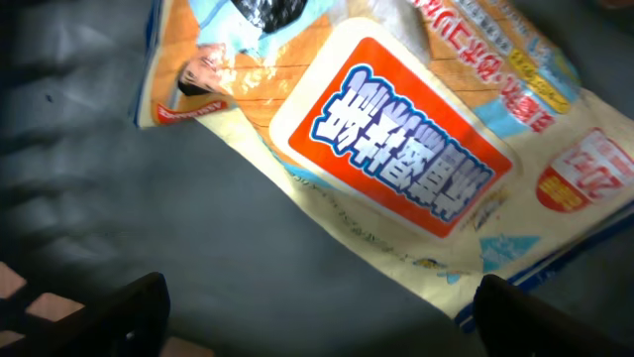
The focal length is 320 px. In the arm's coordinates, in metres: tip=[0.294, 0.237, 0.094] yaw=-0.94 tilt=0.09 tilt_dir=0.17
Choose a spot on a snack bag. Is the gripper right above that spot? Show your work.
Snack bag: pixel (342, 82)
Where the gripper would land: (311, 192)
Error right in the image: about 0.008 m
Error up in the image: about 0.057 m
Image right, in the arm's axes = (cos(yaw), sin(yaw)) = (cos(-0.94), sin(-0.94)) = (0.590, -0.808)
Image up, in the arm's axes = (-sin(yaw), cos(yaw)) = (0.808, 0.590)
Move = error right * image right + error up * image up = 0.008 * (0.590, -0.808) + 0.057 * (0.808, 0.590) = (0.051, 0.027) m
Target = tip + move = (0.294, 0.237) + (0.051, 0.027) = (0.345, 0.264) m
Length of the move = sqrt(0.051^2 + 0.027^2) = 0.058 m
Lined up (within 0.02 m)? 0.058 >= 0.02, so no
